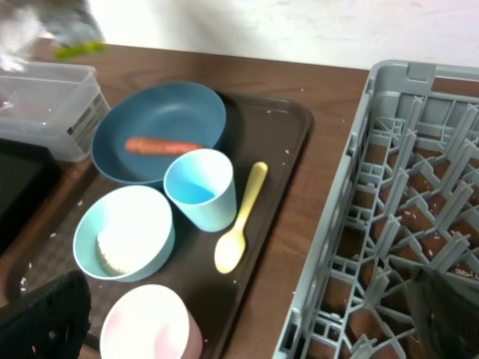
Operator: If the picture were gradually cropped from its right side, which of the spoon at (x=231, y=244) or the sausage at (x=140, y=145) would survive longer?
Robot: the sausage
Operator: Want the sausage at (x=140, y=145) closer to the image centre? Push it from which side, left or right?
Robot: left
